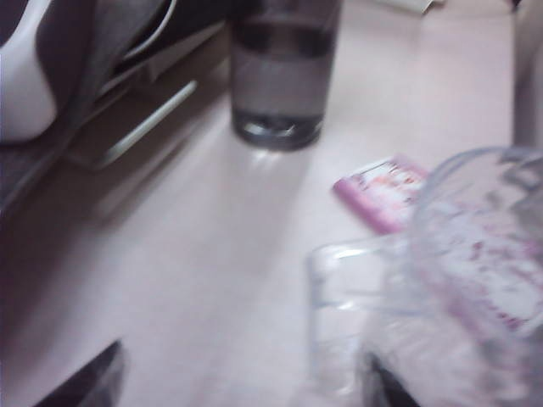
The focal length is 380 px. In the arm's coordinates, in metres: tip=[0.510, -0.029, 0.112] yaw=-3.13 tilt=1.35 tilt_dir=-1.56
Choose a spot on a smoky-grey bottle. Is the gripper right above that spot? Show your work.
Smoky-grey bottle: at (280, 71)
Spot straight below the gripper: below the picture
Error right in the picture ≈ 0.008 m
Error up in the picture ≈ 0.185 m
Picture right, in the arm's axes = (cos(yaw), sin(yaw)) = (cos(-3.13), sin(-3.13)) = (-1.000, -0.012)
Picture up, in the arm's axes = (-sin(yaw), cos(yaw)) = (0.012, -1.000)
Move = error right × picture right + error up × picture up = 0.008 × (-1.000, -0.012) + 0.185 × (0.012, -1.000) = (-0.006, -0.185) m
Goal = tip + move = (0.510, -0.029) + (-0.006, -0.185) = (0.504, -0.214) m
Length of the move = √((-0.006)² + (-0.185)²) = 0.185 m
Lined up (within 0.02 m)? 0.185 ≥ 0.02, so no
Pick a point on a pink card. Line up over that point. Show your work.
Pink card: at (382, 191)
Spot straight below the gripper: below the picture
Error right in the picture ≈ 0.073 m
Error up in the picture ≈ 0.140 m
Picture right, in the arm's axes = (cos(yaw), sin(yaw)) = (cos(-3.13), sin(-3.13)) = (-1.000, -0.012)
Picture up, in the arm's axes = (-sin(yaw), cos(yaw)) = (0.012, -1.000)
Move = error right × picture right + error up × picture up = 0.073 × (-1.000, -0.012) + 0.140 × (0.012, -1.000) = (-0.071, -0.141) m
Goal = tip + move = (0.510, -0.029) + (-0.071, -0.141) = (0.439, -0.170) m
Length of the move = √((-0.071)² + (-0.141)²) = 0.158 m
Lined up before moving (within 0.02 m)? 0.158 ≥ 0.02, so no
